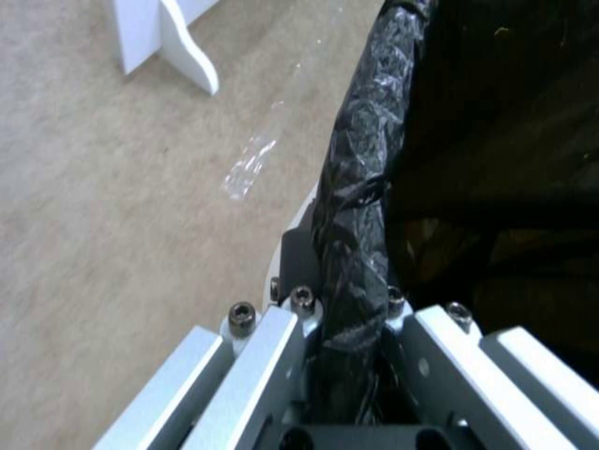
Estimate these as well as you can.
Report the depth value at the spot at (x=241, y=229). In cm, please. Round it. around 55 centimeters
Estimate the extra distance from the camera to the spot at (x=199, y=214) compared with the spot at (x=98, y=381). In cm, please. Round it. around 14 centimeters
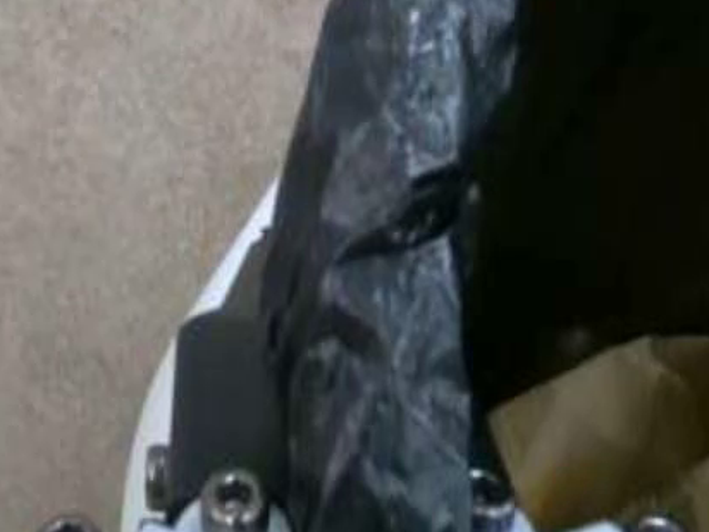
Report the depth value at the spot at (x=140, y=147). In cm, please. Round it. around 51 centimeters
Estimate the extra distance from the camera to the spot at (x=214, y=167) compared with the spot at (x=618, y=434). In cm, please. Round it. around 25 centimeters
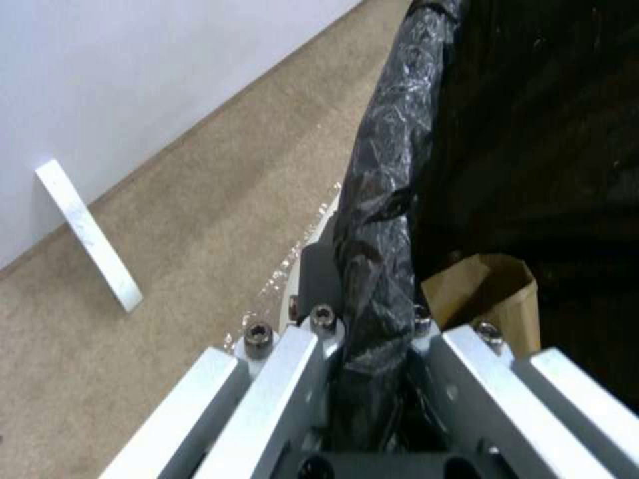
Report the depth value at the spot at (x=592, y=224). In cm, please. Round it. around 21 centimeters
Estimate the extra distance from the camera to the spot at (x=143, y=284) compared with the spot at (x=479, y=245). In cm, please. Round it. around 19 centimeters
